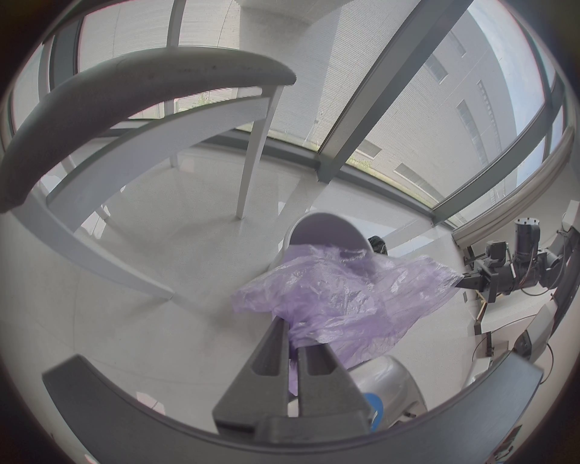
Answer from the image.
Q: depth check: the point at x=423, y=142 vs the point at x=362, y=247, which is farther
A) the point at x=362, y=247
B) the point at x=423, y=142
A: B
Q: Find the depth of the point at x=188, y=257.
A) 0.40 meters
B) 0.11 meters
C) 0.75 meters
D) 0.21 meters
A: A
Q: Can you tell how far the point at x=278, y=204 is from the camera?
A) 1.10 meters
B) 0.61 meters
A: B
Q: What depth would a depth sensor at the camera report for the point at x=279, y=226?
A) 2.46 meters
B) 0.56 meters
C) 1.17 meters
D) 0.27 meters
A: B
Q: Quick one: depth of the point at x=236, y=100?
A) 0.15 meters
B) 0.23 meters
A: A
